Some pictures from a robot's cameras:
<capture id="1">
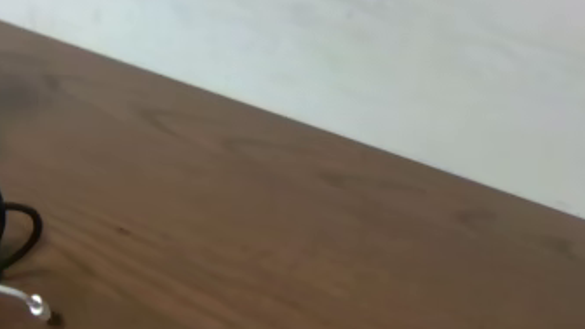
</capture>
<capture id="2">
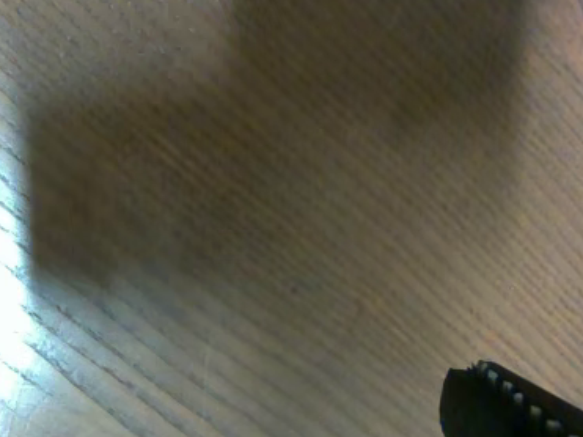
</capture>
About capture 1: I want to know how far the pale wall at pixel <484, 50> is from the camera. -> ~585 mm
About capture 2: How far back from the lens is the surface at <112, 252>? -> ~143 mm
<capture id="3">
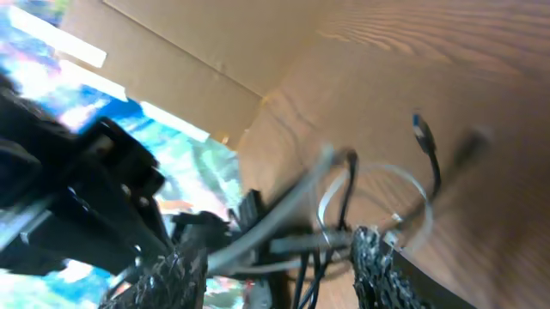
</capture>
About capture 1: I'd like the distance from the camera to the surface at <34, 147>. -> ~499 mm
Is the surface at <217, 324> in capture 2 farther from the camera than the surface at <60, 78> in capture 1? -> no
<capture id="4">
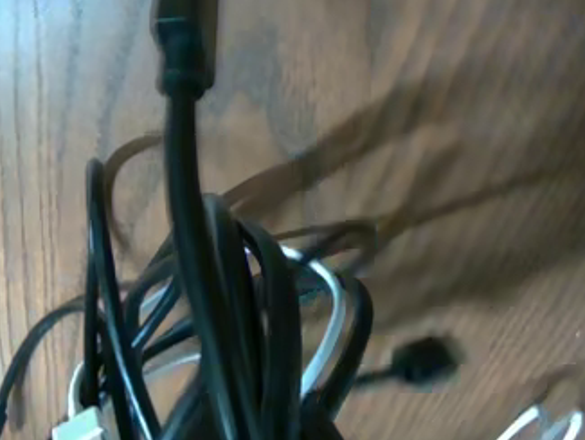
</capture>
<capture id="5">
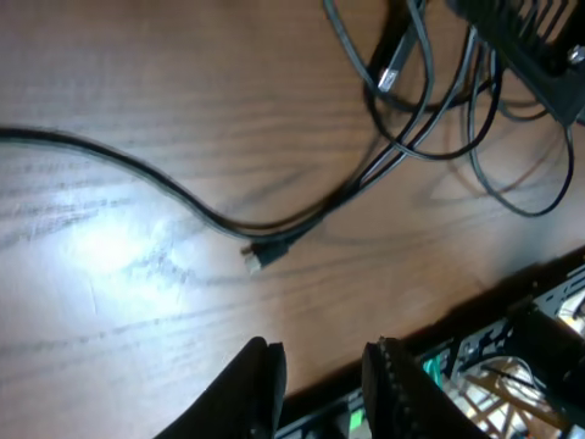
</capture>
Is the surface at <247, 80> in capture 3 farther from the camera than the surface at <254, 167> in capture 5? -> yes
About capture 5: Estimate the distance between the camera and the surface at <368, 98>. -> ~230 mm
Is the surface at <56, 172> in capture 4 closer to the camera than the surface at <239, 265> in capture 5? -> yes
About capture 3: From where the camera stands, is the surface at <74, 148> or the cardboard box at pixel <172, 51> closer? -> the surface at <74, 148>
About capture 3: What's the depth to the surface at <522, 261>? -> ~202 mm
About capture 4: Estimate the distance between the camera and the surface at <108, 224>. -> ~206 mm
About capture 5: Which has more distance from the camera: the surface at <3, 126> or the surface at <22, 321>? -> the surface at <22, 321>
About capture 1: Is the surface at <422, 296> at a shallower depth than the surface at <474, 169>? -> yes
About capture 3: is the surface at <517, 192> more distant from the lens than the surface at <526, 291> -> yes
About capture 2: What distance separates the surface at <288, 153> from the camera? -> ~153 mm
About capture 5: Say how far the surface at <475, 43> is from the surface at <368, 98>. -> ~88 mm
